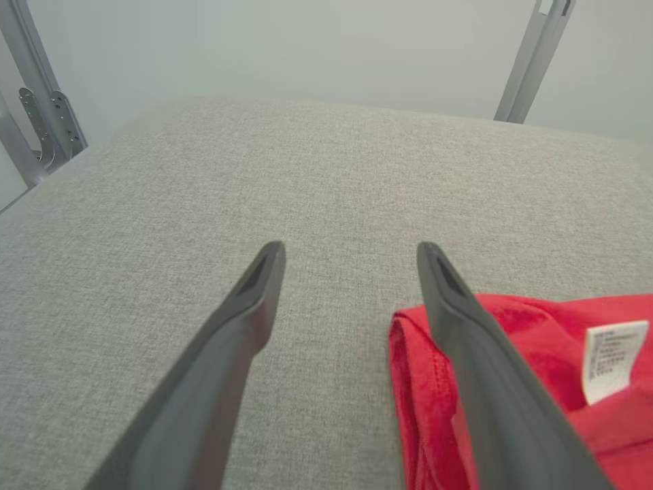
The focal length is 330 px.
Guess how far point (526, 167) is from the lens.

30 cm

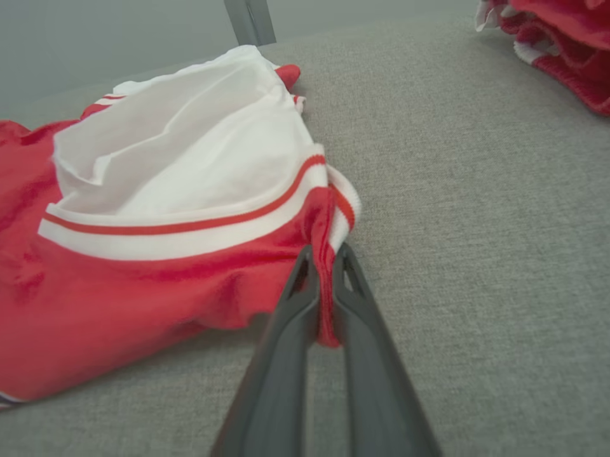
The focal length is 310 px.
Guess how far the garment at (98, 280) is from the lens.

14 cm

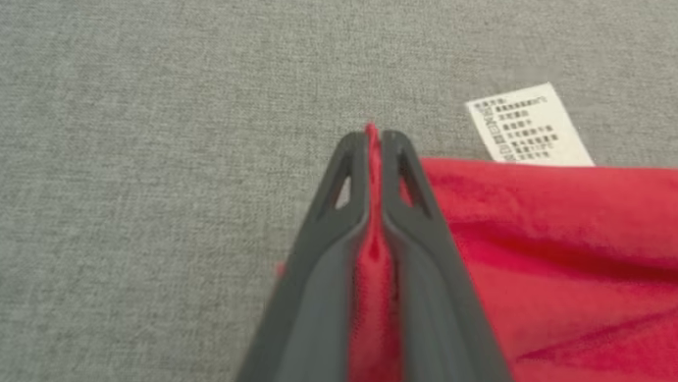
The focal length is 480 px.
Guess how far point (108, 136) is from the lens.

15 cm

